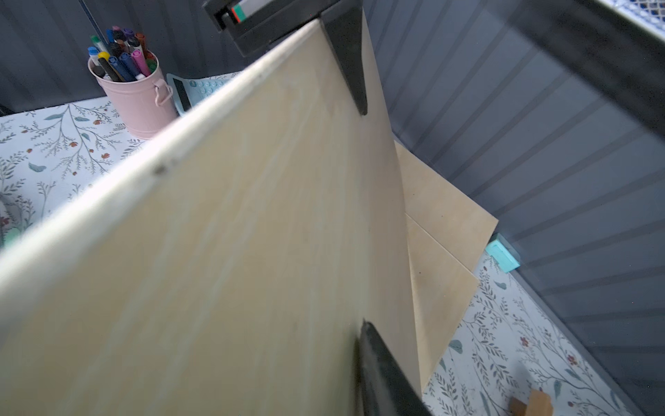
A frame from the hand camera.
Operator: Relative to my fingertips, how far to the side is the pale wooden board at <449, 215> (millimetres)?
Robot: 245 to the right
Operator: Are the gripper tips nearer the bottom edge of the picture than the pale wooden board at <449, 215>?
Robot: yes
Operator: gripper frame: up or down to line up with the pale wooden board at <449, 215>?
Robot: down
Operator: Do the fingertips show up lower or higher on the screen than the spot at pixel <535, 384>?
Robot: higher
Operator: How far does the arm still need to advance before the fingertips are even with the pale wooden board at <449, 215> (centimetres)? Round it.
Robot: 34
